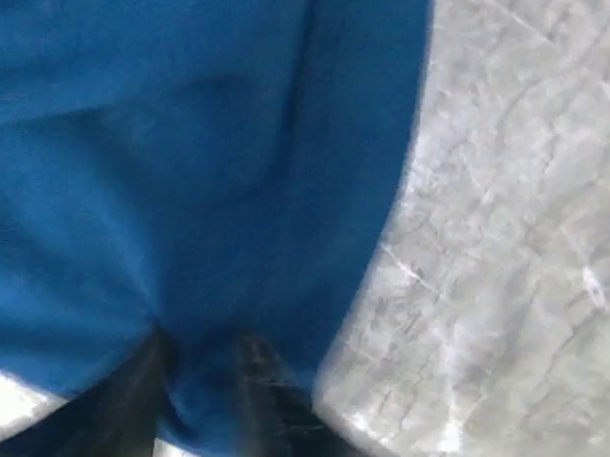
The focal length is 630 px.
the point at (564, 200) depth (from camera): 13.9 centimetres
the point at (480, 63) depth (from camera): 12.7 centimetres
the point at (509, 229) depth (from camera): 14.1 centimetres
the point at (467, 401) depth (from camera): 16.1 centimetres
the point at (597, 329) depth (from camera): 15.3 centimetres
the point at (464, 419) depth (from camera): 16.3 centimetres
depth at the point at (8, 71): 11.3 centimetres
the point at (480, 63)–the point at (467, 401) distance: 8.2 centimetres
